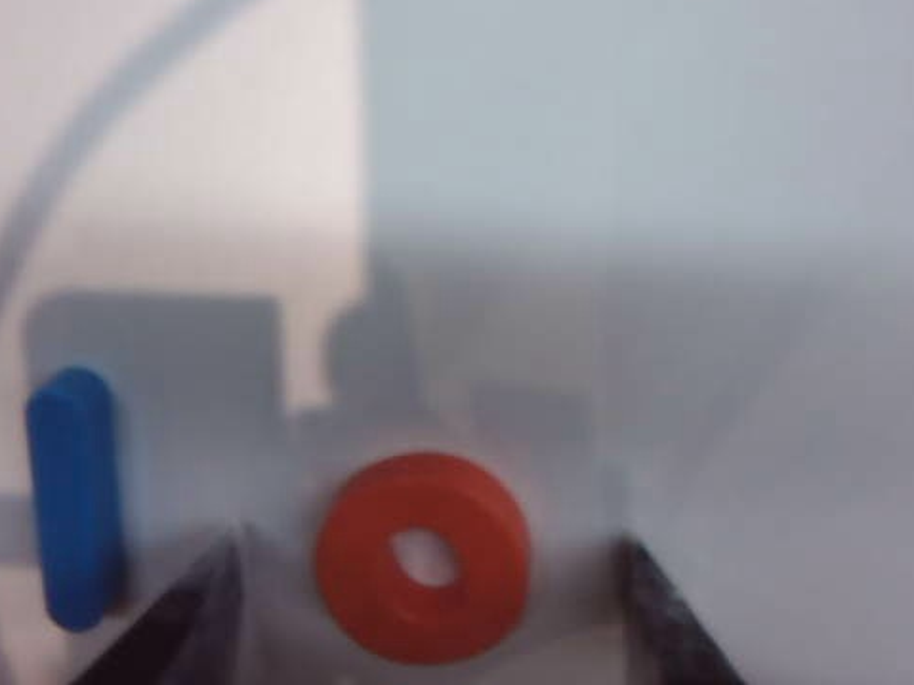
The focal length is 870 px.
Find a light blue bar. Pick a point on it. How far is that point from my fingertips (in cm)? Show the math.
Where the fingertips would meet: at (429, 562), depth ~ 9.6 cm
Light blue bar: at (77, 495), depth ~ 9.9 cm
Ahead = object depth - fingertip depth = 9.9 - 9.6 = 0.3 cm
Right of the fingertips ~ -4.1 cm
Down from the fingertips ~ -0.6 cm
Straight-line distance = sqrt(ahead**2 + right**2 + down**2) = sqrt(0.3**2 + (-4.1)**2 + (-0.6)**2) = 4.2 cm
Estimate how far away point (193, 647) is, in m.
0.079
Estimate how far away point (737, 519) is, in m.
0.102
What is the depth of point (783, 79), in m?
0.088
